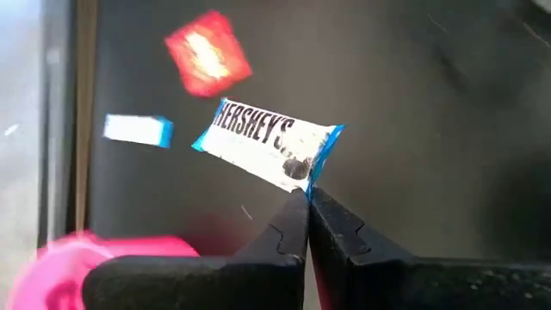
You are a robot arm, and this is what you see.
(1) Width across the red packet near x=205, y=51, please. Measure in mm.
Solution: 85
